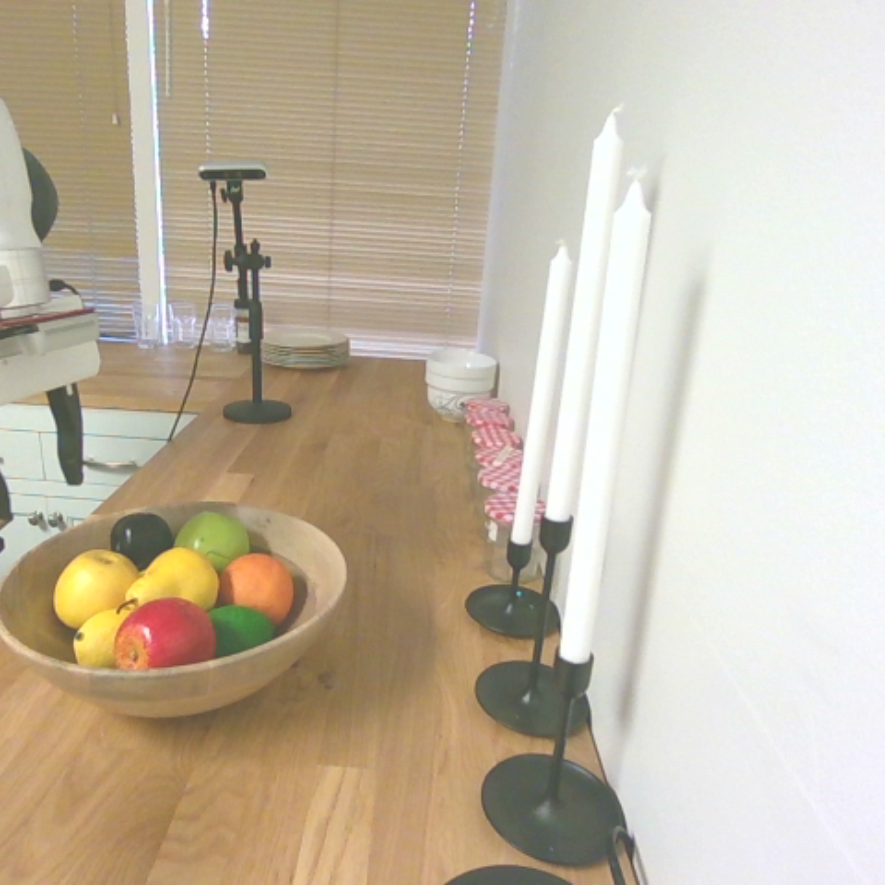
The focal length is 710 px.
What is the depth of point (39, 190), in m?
0.674
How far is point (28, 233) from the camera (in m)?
0.588
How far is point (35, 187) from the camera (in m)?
0.671
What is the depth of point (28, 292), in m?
0.587
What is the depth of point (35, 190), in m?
0.671
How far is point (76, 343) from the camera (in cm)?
67.5
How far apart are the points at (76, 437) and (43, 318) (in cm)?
11.9
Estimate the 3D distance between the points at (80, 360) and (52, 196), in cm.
16.1
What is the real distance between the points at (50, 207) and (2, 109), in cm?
12.7
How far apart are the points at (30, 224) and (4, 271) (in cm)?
5.3
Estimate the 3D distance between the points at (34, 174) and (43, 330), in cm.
15.8
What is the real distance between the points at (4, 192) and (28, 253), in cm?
4.8
